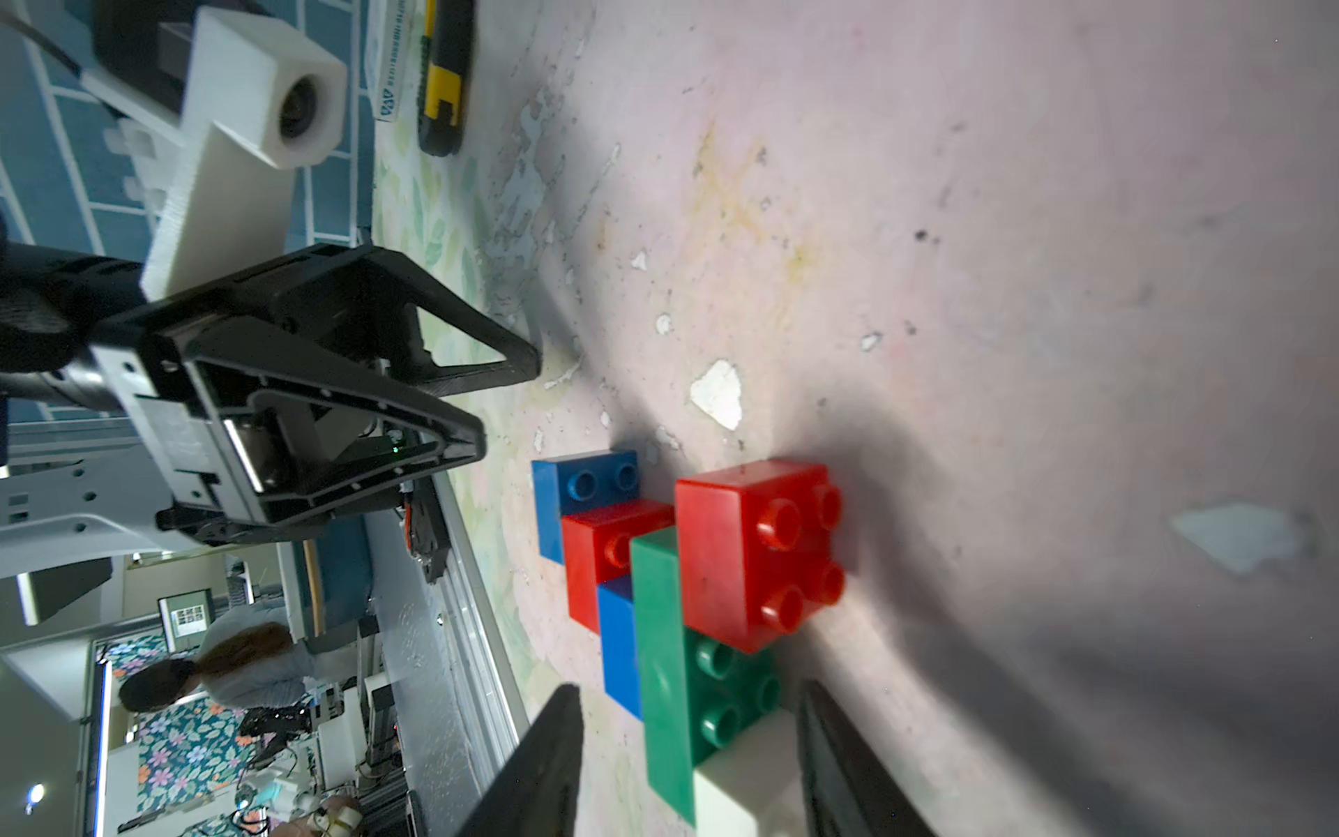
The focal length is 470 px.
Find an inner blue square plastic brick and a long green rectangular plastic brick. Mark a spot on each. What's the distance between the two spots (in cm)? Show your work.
Inner blue square plastic brick: at (619, 651), depth ≈ 12.9 cm
Long green rectangular plastic brick: at (660, 638), depth ≈ 11.1 cm
Offset across the image ≈ 1.6 cm
Depth offset = 12.9 − 11.1 = 1.8 cm
Straight-line distance = √(offset across the image² + depth offset²) = √(1.6² + 1.8²) = 2.4 cm
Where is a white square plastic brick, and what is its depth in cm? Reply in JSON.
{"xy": [747, 792], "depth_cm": 9.9}
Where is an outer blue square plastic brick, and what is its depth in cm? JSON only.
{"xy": [581, 482], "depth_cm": 15.3}
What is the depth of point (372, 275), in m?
0.194
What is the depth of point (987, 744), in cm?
9.0
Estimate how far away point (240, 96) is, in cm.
12.4
